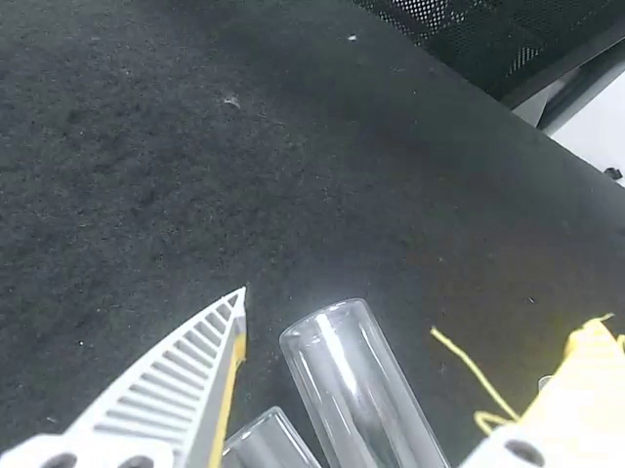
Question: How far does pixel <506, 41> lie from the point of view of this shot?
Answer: about 477 mm

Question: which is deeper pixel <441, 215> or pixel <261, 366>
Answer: pixel <441, 215>

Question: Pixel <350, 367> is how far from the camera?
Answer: about 179 mm

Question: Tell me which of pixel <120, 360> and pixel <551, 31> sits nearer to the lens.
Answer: pixel <120, 360>

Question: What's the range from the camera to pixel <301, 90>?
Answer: about 320 mm

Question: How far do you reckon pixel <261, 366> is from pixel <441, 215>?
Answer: about 166 mm

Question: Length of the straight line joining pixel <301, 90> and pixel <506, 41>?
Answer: about 288 mm

